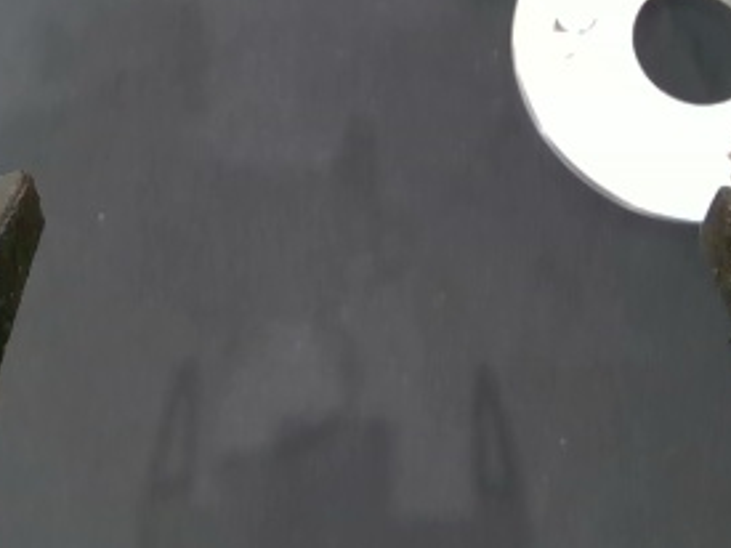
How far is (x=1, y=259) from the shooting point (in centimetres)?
10.6

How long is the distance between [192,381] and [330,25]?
0.460 ft

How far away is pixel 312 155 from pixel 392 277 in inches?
2.08

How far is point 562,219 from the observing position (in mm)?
318

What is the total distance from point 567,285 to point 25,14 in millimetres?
223

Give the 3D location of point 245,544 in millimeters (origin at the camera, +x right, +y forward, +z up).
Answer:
(-41, 294, -91)

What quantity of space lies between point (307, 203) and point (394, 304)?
0.157ft

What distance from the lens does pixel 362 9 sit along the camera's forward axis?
321 mm

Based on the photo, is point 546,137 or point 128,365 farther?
point 546,137

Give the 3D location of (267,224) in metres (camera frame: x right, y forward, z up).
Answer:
(-0.036, 0.308, 0.018)

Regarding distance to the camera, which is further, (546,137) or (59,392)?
(546,137)

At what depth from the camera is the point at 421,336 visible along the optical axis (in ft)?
1.01

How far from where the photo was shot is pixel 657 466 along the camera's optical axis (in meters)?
0.31

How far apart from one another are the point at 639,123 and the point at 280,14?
5.43 inches

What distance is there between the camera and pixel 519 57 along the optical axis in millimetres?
320

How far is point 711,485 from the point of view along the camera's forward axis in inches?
12.23

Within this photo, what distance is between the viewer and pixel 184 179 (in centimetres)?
30.7

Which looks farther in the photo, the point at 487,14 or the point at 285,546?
the point at 487,14

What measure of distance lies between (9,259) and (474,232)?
22.3 centimetres

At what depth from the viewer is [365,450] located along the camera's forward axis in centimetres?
30.1

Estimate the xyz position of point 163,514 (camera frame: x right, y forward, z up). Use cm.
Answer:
(-6.9, 29.2, -8.2)
